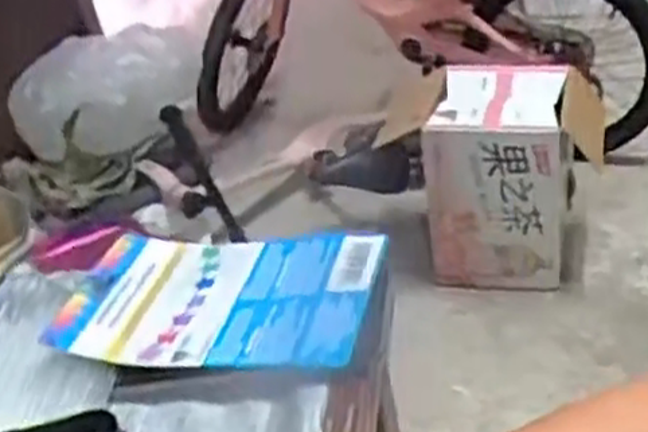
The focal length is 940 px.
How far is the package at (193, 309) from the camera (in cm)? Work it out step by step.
Endpoints: (65, 302), (371, 302)
True size: about 18.1 cm
Size in pixels = 371 - 65 = 306 px
Distance = focal length * true size / size in pixels = 940 * 18.1 / 306 = 55.6 cm
